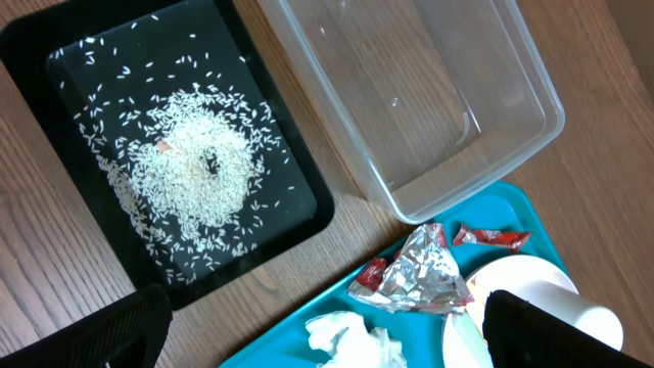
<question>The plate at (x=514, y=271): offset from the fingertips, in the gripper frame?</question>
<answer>8.3 inches right, 7.0 inches down and 8.7 inches forward</answer>
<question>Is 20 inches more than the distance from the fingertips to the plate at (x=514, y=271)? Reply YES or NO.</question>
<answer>YES</answer>
